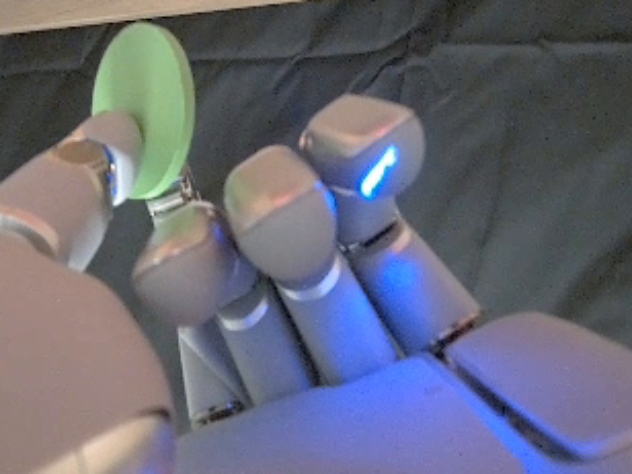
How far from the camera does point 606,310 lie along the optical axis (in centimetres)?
55.7

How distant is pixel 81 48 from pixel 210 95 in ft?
0.663

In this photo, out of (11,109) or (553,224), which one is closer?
(553,224)

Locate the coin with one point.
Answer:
[146,105]

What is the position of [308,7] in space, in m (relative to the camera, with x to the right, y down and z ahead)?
(-0.014, -0.241, 0.557)

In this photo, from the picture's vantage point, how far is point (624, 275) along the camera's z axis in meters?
0.552

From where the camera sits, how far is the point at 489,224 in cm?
56.0

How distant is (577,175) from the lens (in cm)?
55.0

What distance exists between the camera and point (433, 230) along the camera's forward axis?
1.856 ft

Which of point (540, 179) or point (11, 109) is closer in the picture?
point (540, 179)

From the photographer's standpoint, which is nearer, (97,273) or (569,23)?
(569,23)

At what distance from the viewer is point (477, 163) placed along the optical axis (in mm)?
556

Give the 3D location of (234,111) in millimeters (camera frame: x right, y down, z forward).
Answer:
(-105, -142, 575)

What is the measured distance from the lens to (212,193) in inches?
23.10

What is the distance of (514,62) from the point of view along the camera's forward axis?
21.52 inches

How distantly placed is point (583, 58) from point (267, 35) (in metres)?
0.330

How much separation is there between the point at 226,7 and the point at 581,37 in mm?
375

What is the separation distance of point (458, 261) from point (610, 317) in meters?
0.161
